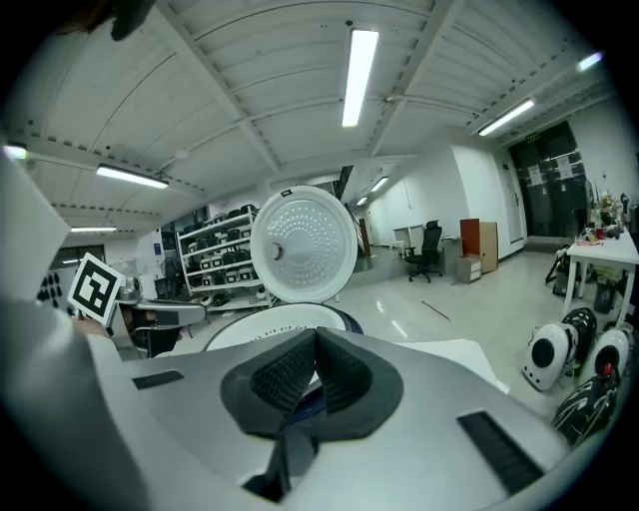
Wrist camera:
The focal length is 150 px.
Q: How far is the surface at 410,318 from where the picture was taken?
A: I'd say 154.3 cm.
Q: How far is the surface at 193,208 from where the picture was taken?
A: I'd say 317.0 cm.
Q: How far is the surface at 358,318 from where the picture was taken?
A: I'd say 185.9 cm.
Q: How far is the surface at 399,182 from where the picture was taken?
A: I'd say 377.3 cm.
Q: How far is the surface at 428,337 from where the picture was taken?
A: I'd say 115.2 cm.
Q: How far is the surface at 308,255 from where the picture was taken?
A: I'd say 33.6 cm.
